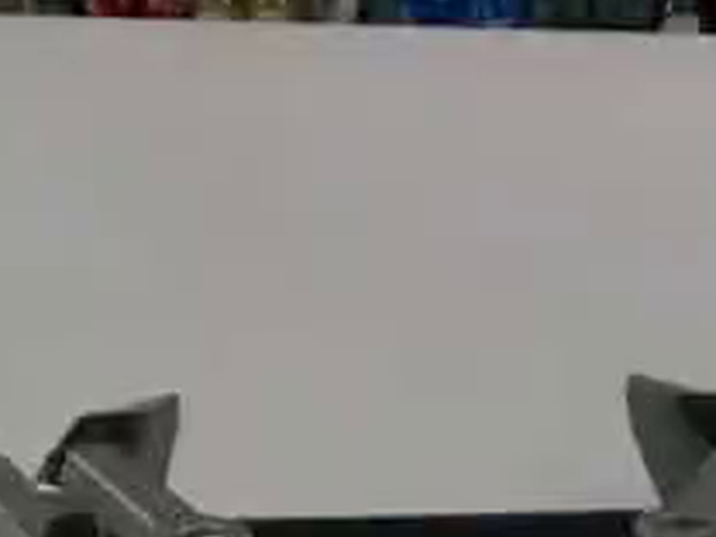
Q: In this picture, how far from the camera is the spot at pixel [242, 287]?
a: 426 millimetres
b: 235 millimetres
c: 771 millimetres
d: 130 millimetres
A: a
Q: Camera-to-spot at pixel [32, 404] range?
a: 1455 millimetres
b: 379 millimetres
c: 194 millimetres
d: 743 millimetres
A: b
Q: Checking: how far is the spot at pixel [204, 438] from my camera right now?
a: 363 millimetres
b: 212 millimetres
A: a
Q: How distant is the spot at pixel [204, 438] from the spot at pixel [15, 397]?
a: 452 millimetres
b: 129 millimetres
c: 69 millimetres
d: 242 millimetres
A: c
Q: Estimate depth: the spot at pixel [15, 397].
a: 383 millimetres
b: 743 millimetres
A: a
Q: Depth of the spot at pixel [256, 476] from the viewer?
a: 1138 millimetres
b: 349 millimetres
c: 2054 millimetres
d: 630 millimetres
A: b
